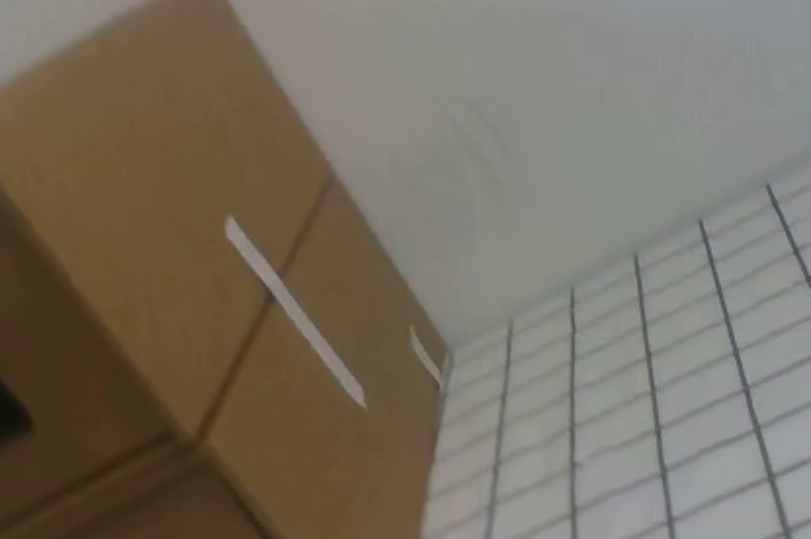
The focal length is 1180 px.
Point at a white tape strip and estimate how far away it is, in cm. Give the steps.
Location: (299, 321)
Opposite edges: (227, 223), (366, 405)
Size in pixels = √((366 − 227)² + (405 − 223)²) = 229 px
Real size ≈ 12.1 cm
Depth = focal length × real size ÷ size in pixels = 1180 × 12.1 ÷ 229 = 62.3 cm
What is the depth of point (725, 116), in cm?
75.5
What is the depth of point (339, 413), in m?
0.594
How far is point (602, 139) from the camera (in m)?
0.762
